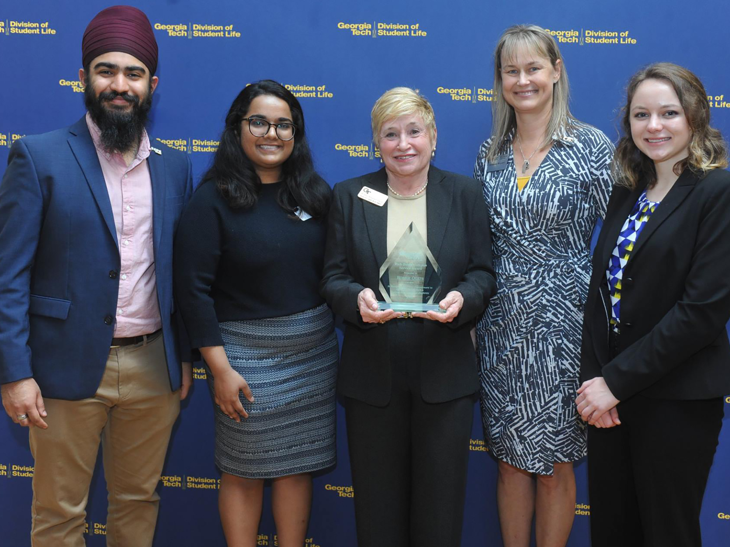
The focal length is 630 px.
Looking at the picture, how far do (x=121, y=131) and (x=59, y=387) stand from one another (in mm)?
933

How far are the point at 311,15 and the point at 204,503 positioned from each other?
2476 mm

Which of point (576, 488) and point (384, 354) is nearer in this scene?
point (384, 354)

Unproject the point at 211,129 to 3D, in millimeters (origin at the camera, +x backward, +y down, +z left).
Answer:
(-3067, -702, 752)

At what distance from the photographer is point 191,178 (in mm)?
2581

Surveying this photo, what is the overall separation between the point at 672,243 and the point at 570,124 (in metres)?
0.79

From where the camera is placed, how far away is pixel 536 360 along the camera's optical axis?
2340 millimetres

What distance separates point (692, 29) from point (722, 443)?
6.28 feet

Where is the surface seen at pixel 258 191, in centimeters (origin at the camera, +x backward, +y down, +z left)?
(-240, -31, 40)

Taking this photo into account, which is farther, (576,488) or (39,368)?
(576,488)

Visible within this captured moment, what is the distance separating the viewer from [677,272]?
1.83 m

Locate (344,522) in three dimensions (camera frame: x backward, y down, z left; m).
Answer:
(-3.20, 1.27, 0.10)

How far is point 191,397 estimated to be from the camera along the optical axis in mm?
3193

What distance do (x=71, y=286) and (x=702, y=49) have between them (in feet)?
9.21

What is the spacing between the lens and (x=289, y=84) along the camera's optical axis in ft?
9.85

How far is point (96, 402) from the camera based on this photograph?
7.45 feet

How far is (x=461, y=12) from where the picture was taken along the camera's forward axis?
9.42 feet

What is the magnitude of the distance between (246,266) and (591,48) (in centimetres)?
185

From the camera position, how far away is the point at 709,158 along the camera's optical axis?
6.15ft

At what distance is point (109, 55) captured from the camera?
7.48ft
